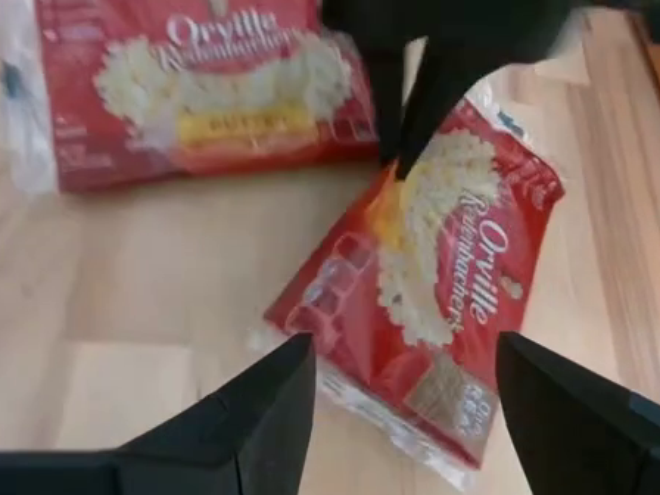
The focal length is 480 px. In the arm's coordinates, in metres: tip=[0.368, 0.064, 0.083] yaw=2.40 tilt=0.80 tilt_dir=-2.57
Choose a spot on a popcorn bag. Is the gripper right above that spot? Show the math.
Popcorn bag: pixel (407, 292)
Spot straight below the gripper: (339, 398)
Error right in the image ~ 0.022 m
Error up in the image ~ 0.039 m
Image right, in the arm's axes = (cos(yaw), sin(yaw)) = (cos(2.40), sin(2.40)) = (-0.737, 0.675)
Image up, in the arm's axes = (-sin(yaw), cos(yaw)) = (-0.675, -0.737)
Move = error right * image right + error up * image up = 0.022 * (-0.737, 0.675) + 0.039 * (-0.675, -0.737) = (-0.043, -0.014) m
Target = tip + move = (0.368, 0.064) + (-0.043, -0.014) = (0.325, 0.050) m
Length of the move = sqrt((-0.043)**2 + (-0.014)**2) = 0.045 m
Lined up (within 0.02 m)? 0.045 >= 0.02, so no
